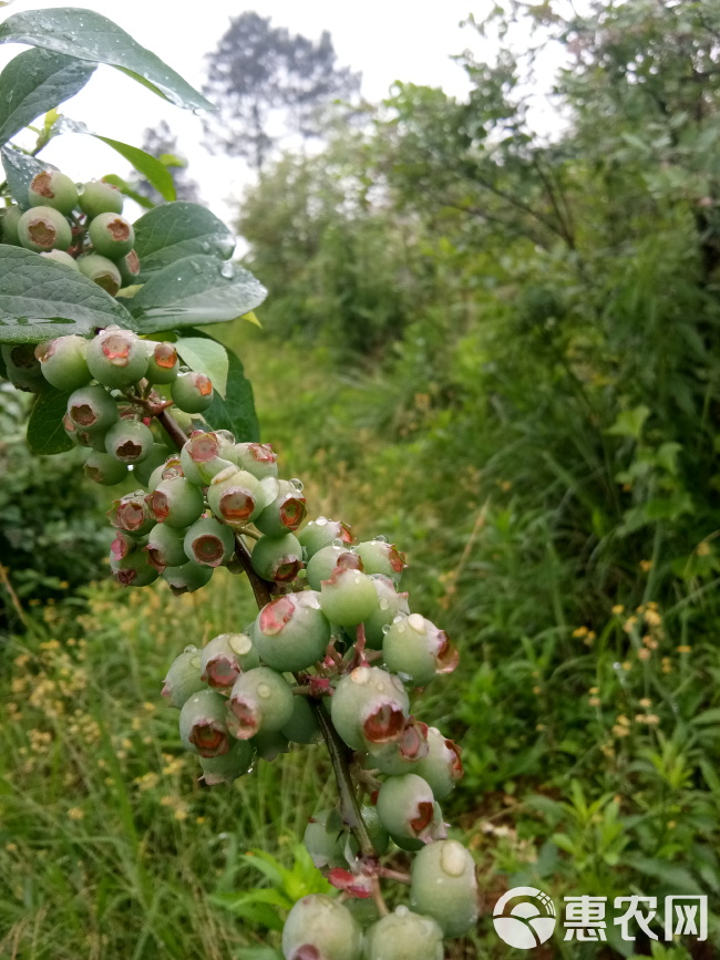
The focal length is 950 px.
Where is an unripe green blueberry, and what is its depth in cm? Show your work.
Pixel: (445, 886)
Edge pixels: (434, 843), (458, 936)
Apparent size = √((458 - 434)² + (936 - 843)²) = 96 px
Physical size ≈ 1.3 cm
Distance from the camera = focal length · physical size / apparent size = 950 · 1.3 / 96 = 12.9 cm
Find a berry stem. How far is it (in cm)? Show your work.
Pixel: (320, 711)
Edge pixels: (165, 410), (387, 910)
Apparent size = √((387 - 165)² + (910 - 410)²) = 547 px
Physical size ≈ 7.8 cm
Distance from the camera = focal length · physical size / apparent size = 950 · 7.8 / 547 = 13.5 cm
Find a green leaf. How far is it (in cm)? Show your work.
Pixel: (196, 295)
Edge pixels: (131, 308), (259, 282)
Apparent size = √((259 - 131)² + (308 - 282)²) = 131 px
Physical size ≈ 2.6 cm
Distance from the camera = focal length · physical size / apparent size = 950 · 2.6 / 131 = 18.9 cm
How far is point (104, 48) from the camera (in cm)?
17.1
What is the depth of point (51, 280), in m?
0.158
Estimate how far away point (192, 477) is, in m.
0.146
